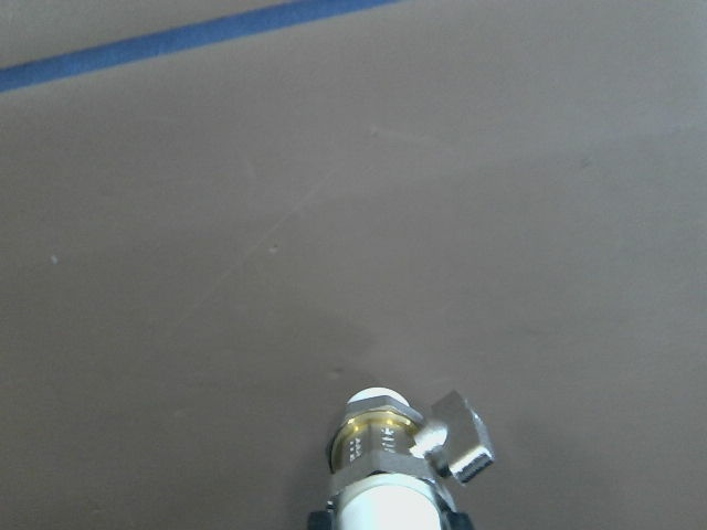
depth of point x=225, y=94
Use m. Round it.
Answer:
about 0.23 meters
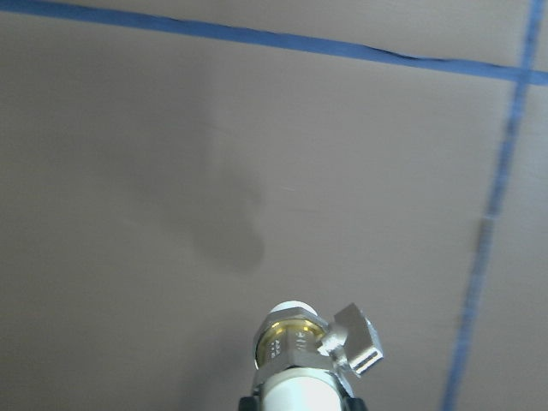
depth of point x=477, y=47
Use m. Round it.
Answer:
about 0.28 meters
